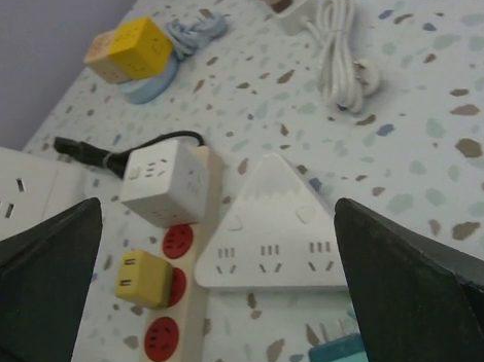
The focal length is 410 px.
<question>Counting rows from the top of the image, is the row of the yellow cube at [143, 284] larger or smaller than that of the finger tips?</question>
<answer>Larger</answer>
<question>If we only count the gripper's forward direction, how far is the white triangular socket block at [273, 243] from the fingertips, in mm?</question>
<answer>77 mm</answer>
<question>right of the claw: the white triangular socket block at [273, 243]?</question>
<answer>Yes</answer>
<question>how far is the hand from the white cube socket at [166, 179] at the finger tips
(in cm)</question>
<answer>21 cm</answer>
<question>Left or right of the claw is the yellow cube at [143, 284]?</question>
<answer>Left</answer>
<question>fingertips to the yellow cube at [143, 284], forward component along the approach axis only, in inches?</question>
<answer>2 in</answer>
